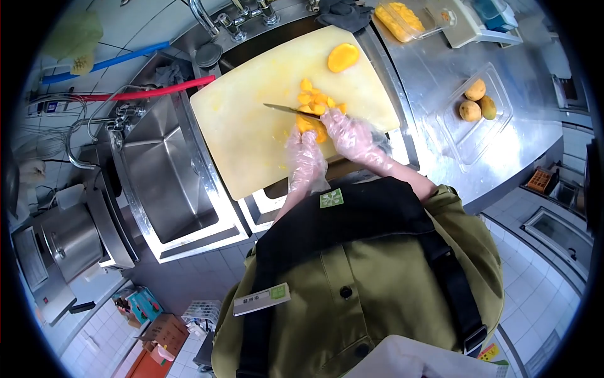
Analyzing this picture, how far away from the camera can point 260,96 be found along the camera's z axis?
42.4 centimetres

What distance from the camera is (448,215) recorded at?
0.807 feet

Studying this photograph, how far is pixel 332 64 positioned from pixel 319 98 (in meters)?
0.093

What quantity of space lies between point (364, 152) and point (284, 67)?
11.25 inches

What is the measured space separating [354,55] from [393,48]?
113mm

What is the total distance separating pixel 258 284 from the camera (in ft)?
0.704

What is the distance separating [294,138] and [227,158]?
0.209m

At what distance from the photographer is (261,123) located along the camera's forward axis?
1.440ft

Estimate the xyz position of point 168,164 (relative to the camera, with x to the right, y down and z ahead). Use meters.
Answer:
(-0.658, -0.123, 0.768)

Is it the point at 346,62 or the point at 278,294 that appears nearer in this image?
the point at 278,294

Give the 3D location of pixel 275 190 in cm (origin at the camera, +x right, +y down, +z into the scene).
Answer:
(-7.4, 0.1, 48.5)

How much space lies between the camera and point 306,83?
400mm

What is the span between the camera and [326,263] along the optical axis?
0.204 metres

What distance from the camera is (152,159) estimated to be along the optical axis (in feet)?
2.309

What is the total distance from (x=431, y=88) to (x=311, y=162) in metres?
0.390

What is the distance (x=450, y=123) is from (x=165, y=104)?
118.7 centimetres

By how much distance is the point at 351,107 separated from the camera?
0.417 m

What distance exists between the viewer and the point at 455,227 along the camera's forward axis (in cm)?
21.5

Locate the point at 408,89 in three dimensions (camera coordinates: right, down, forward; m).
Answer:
(0.260, -0.250, 0.388)
